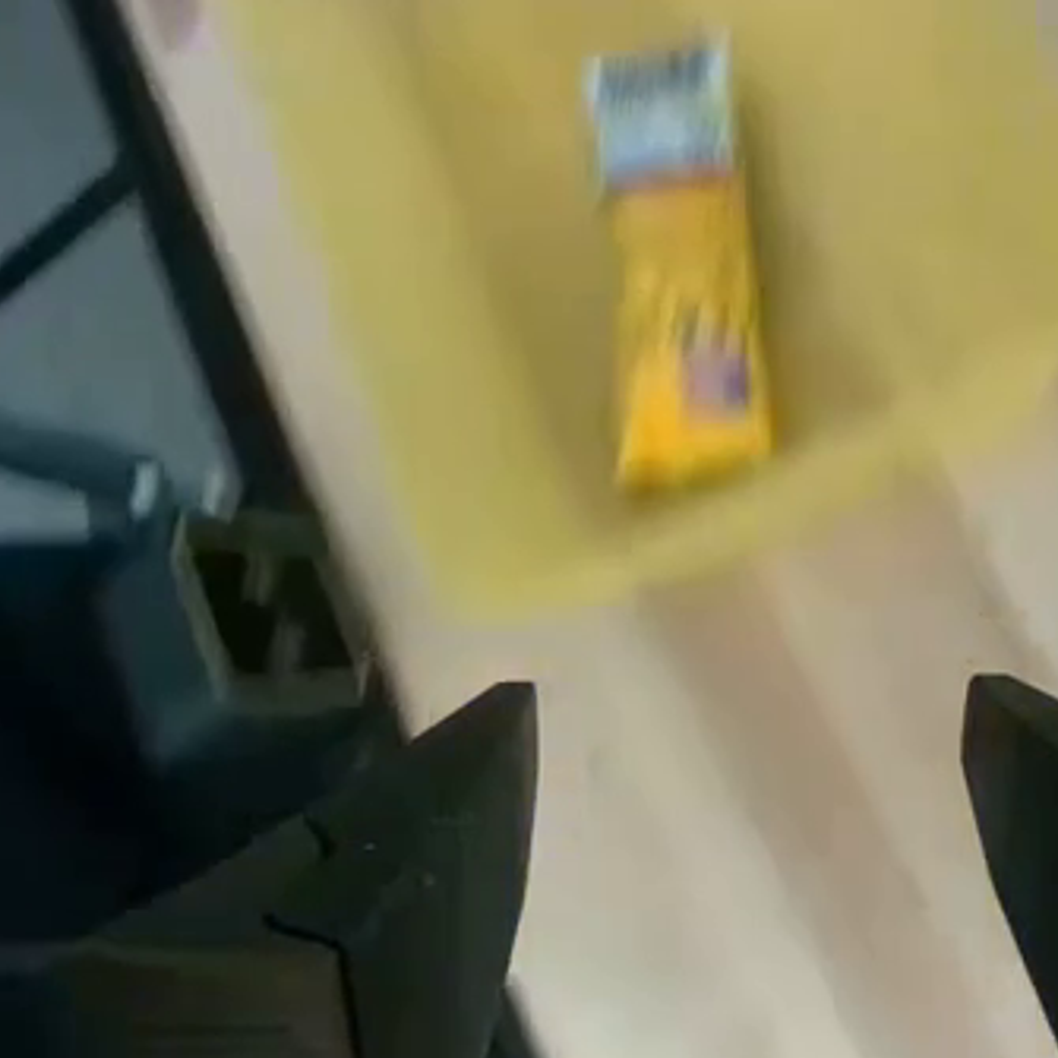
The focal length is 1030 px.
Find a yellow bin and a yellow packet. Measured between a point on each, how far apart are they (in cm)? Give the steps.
Yellow bin: at (939, 178), depth ≈ 21.4 cm
Yellow packet: at (693, 367), depth ≈ 22.1 cm
Gap in the image plane ≈ 6.4 cm
Depth gap = 22.1 − 21.4 = 0.7 cm
Total distance = √(gap in the image plane² + depth gap²) = √(6.4² + 0.7²) = 6.4 cm
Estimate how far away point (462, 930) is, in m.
0.079
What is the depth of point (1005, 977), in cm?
20.1
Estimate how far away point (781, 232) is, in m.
0.225
